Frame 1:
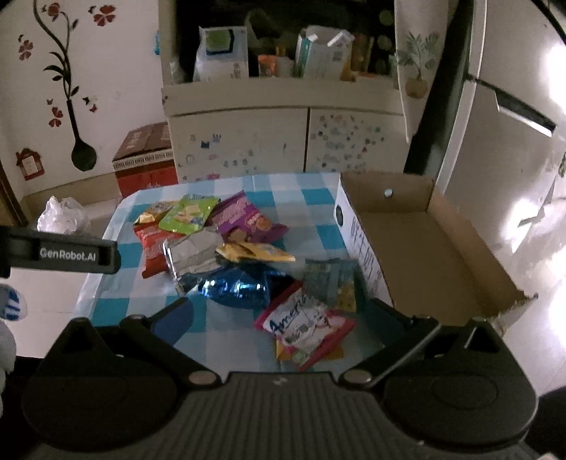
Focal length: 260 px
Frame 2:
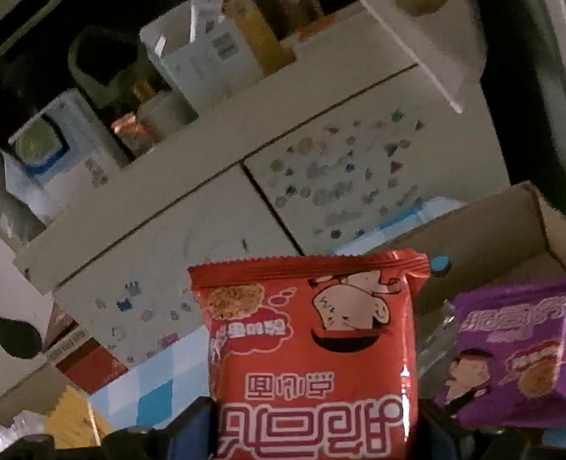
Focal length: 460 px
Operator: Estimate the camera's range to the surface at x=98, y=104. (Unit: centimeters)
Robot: 48.9cm
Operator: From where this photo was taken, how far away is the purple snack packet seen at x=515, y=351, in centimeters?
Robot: 23.0cm
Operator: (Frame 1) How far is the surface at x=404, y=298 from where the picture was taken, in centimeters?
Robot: 30.4cm
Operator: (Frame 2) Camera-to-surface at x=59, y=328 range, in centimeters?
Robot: 72.9cm
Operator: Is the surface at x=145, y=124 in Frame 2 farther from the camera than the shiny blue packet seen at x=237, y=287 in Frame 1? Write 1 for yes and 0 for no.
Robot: 1
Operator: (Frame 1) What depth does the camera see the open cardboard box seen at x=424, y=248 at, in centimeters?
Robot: 36.7cm
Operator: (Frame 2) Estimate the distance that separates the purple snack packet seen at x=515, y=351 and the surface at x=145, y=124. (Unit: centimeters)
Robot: 38.2cm
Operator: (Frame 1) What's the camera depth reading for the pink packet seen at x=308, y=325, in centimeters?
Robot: 24.6cm
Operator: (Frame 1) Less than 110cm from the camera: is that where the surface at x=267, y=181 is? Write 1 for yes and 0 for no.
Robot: 1
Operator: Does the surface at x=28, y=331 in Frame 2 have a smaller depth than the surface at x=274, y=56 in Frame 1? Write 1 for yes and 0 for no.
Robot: 0
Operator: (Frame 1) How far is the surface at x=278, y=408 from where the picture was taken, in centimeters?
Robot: 4.6cm
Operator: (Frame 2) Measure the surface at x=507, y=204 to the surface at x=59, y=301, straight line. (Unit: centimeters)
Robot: 46.5cm
